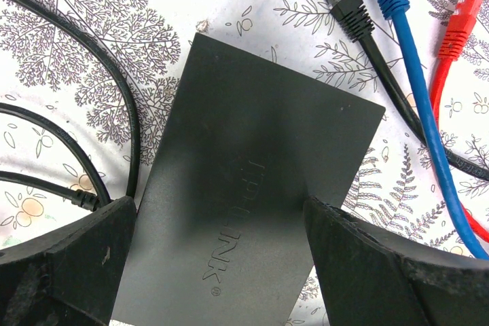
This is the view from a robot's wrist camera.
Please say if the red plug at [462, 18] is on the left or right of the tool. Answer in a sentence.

Measured against the claw, the red plug at [462, 18] lies right.

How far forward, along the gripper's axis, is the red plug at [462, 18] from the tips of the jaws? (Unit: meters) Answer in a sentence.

To be level with the red plug at [462, 18], the gripper must still advance 0.072 m.

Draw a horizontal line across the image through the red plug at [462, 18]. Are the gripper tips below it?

Yes.

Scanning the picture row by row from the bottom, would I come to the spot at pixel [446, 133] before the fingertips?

No.

